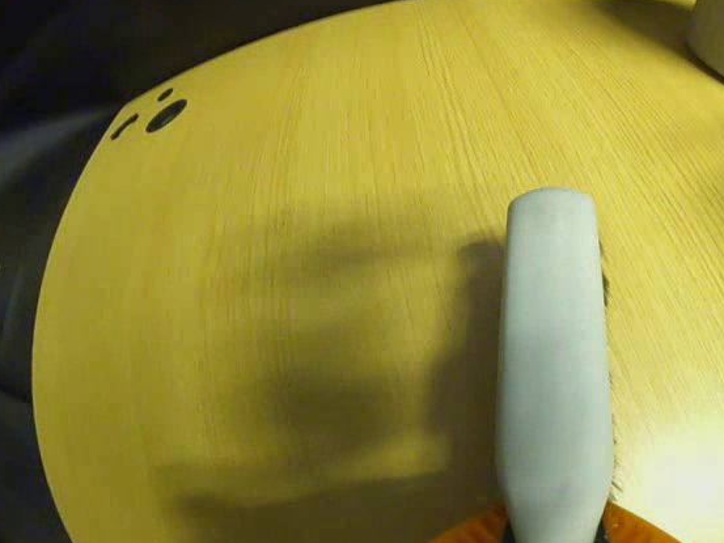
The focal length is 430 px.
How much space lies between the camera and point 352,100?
0.31 meters

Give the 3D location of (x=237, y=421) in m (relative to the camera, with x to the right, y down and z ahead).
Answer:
(-0.075, 0.085, 0.211)

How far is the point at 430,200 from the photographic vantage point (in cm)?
23.4

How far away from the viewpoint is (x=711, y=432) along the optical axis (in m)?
0.12

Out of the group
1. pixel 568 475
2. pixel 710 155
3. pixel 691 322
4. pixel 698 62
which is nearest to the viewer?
pixel 568 475

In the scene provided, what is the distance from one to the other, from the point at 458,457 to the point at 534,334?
0.09 metres

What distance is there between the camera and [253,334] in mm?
232

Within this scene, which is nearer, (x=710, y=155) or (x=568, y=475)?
(x=568, y=475)

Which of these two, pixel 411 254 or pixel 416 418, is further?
pixel 411 254

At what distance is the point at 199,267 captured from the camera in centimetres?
27.2

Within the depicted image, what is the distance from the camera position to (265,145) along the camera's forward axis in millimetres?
314

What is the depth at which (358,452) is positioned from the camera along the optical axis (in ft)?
0.59

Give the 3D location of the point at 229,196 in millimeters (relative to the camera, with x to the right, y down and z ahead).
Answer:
(-102, -61, 297)

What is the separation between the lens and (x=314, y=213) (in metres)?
0.26

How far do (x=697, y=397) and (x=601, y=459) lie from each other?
3.78 inches

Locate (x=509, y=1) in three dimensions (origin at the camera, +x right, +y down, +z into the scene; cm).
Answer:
(11.3, -34.1, 35.6)

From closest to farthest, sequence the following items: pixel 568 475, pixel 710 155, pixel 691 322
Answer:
pixel 568 475, pixel 691 322, pixel 710 155

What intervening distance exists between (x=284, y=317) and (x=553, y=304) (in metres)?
0.15

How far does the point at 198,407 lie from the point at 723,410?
0.28m

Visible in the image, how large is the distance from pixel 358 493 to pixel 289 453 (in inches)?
1.65

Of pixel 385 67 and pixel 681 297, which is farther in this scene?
pixel 385 67

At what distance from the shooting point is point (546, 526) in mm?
83

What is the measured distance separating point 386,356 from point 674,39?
409 mm
